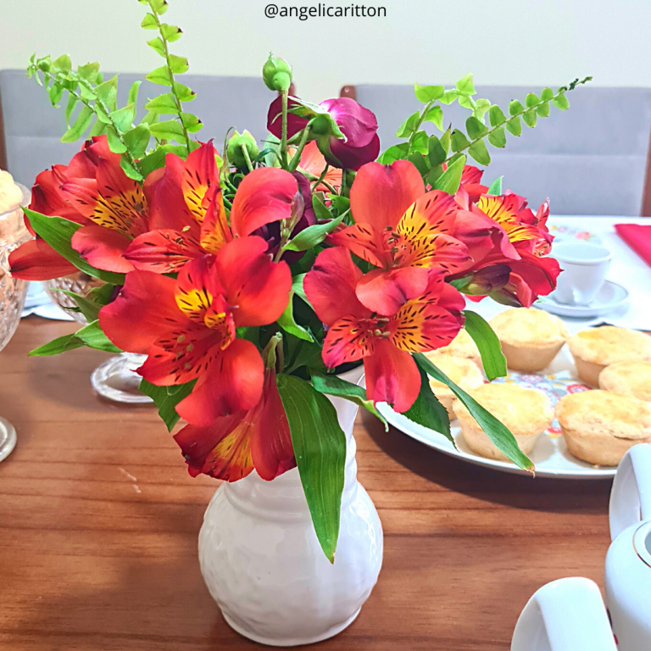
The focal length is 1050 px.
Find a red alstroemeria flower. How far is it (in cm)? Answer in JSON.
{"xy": [203, 326], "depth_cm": 51.0}
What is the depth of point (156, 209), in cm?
53.2
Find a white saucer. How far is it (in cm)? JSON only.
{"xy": [594, 308], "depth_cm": 102.3}
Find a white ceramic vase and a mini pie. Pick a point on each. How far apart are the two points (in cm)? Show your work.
White ceramic vase: pixel (291, 553), depth: about 59.3 cm
Mini pie: pixel (509, 413), depth: about 78.7 cm
Gap in the image plane: about 17.0 cm
Depth gap = 78.7 - 59.3 = 19.4 cm
Distance = sqrt(gap in the image plane^2 + depth gap^2) = sqrt(17.0^2 + 19.4^2) = 25.8 cm
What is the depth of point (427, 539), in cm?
69.4
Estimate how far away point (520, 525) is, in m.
0.709
